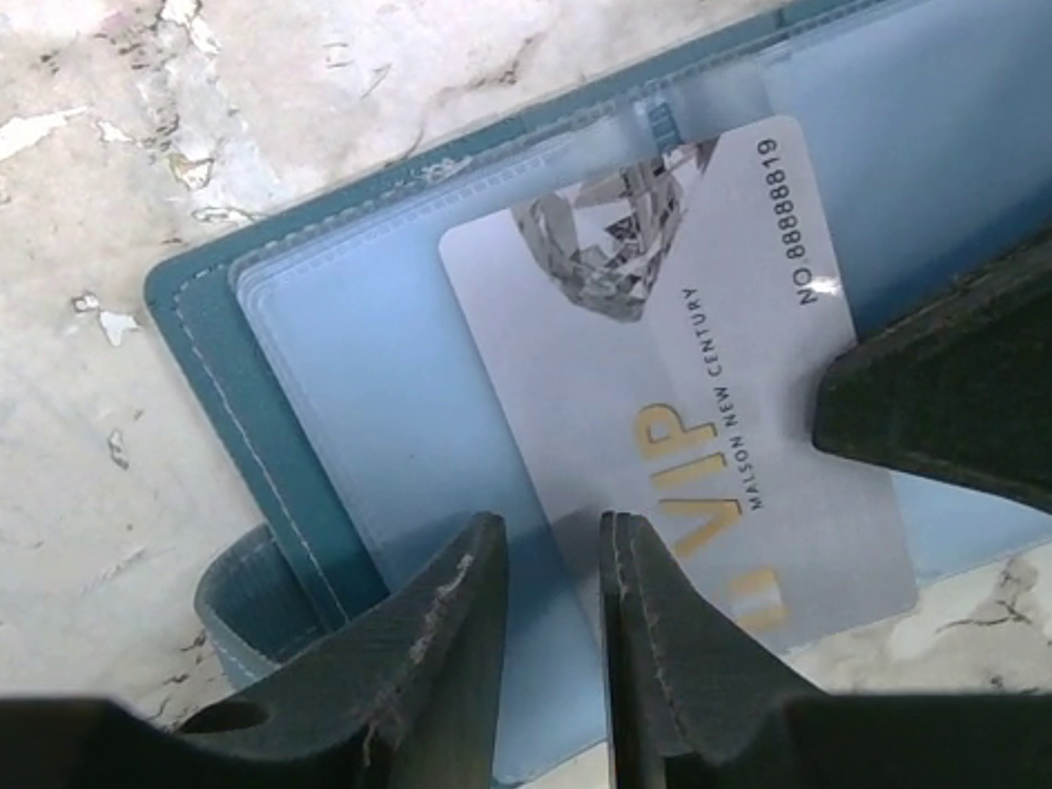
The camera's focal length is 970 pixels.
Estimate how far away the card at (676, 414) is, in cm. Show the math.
Actual size ≈ 4.8 cm
Opposite edges: (524, 462), (821, 369)
Apparent size = √((821 − 524)² + (462 − 369)²) = 311 px
Distance = focal length × actual size / apparent size = 970 × 4.8 / 311 = 15.0 cm
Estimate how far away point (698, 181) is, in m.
0.140
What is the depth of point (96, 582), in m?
0.144
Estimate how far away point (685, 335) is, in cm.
14.6
